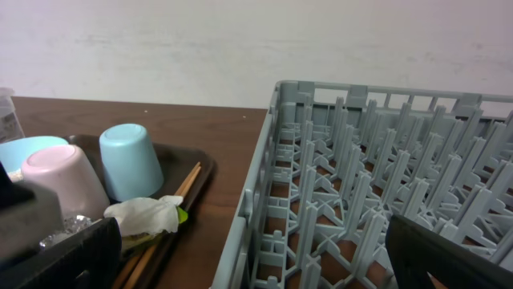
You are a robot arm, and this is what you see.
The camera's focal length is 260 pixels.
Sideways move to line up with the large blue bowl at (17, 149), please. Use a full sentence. The horizontal offset in the image from the tool tip to the large blue bowl at (17, 149) is 32.5 cm left.
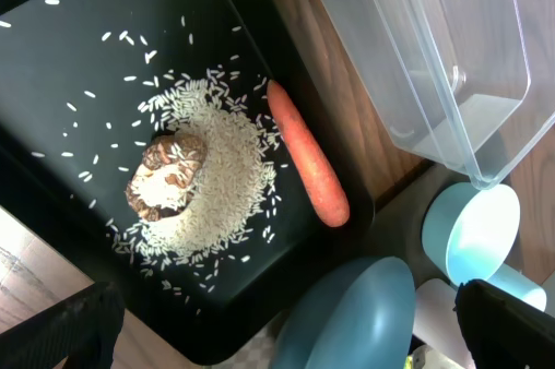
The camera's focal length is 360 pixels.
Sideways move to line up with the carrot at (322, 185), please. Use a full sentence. The horizontal offset in the image from the tool tip to the carrot at (322, 185) is 2.5 cm right.
